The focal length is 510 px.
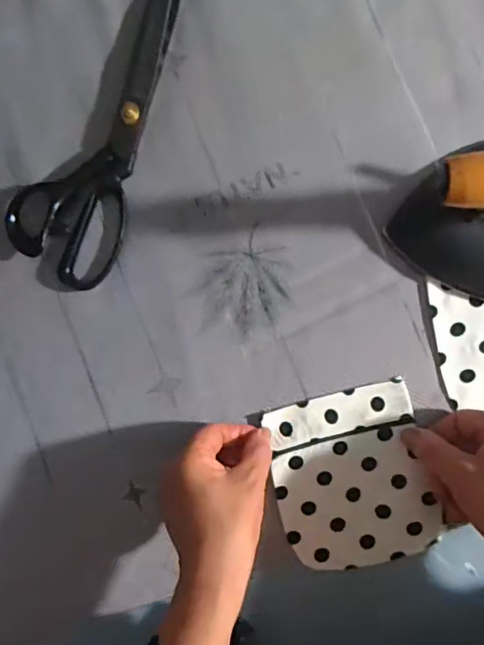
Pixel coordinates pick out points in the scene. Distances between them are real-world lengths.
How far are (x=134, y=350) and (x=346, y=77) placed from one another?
286 mm

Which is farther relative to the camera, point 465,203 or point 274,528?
point 274,528

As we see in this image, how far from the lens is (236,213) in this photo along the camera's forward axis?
433 millimetres

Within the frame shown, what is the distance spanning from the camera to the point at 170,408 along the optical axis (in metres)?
0.428

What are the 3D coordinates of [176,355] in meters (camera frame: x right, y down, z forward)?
(-0.055, 0.028, 0.432)

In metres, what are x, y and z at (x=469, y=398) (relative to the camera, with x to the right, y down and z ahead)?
(0.180, 0.061, 0.403)

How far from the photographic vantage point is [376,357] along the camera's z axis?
41.3 cm

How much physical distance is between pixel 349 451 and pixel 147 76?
1.162ft

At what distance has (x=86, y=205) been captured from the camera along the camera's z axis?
0.446 m

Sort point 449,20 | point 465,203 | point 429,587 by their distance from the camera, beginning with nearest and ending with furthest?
point 465,203 → point 429,587 → point 449,20

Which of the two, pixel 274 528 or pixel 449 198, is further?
pixel 274 528

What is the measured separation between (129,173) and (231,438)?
9.33 inches

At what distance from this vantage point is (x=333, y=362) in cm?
41.6

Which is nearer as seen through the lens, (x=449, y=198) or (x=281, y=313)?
(x=449, y=198)

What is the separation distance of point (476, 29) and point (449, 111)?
70mm

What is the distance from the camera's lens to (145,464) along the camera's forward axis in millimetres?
433

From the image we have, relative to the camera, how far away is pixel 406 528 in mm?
393

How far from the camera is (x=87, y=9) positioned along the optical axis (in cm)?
46.2

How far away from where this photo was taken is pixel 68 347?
44.3cm

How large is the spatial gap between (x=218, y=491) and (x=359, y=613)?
0.539ft

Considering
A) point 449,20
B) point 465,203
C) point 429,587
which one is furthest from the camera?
point 449,20

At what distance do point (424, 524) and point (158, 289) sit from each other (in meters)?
0.286

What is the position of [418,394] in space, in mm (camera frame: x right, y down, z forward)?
(142, 58, 407)
